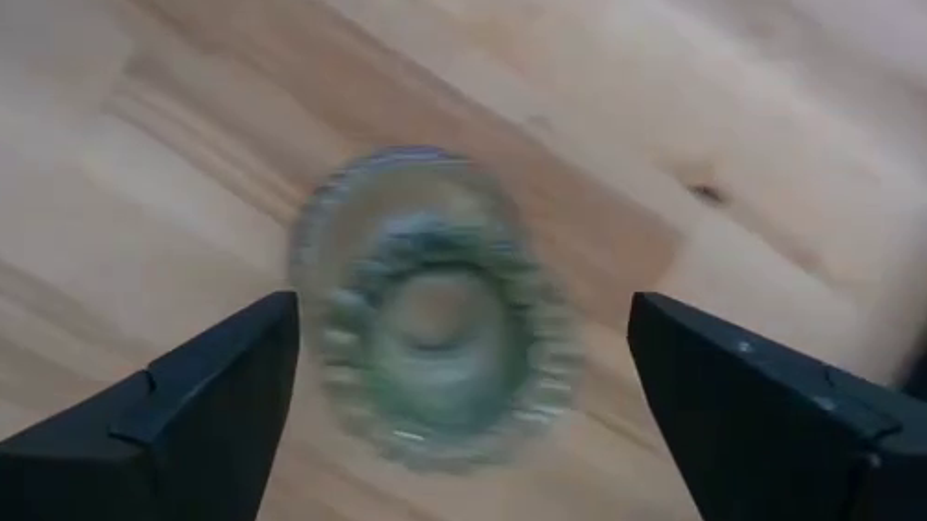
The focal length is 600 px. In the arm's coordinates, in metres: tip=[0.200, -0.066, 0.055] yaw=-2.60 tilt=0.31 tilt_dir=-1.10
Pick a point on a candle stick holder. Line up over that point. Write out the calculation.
Candle stick holder: pixel (436, 307)
Going straight down, the gripper lands at: (447, 262)
Gap right in the image ≈ -0.003 m
Gap up in the image ≈ -0.015 m
Image right, in the arm's axes = (cos(yaw), sin(yaw)) = (cos(-2.60), sin(-2.60)) = (-0.857, -0.516)
Image up, in the arm's axes = (-sin(yaw), cos(yaw)) = (0.516, -0.857)
Move = gap right × image right + gap up × image up = -0.003 × (-0.857, -0.516) + (-0.015) × (0.516, -0.857) = (-0.005, 0.014) m
Target = tip + move = (0.200, -0.066) + (-0.005, 0.014) = (0.195, -0.052) m
Length of the move = √((-0.005)² + 0.014²) = 0.015 m
Lined up before moving (within 0.02 m)? 0.015 < 0.02, so yes
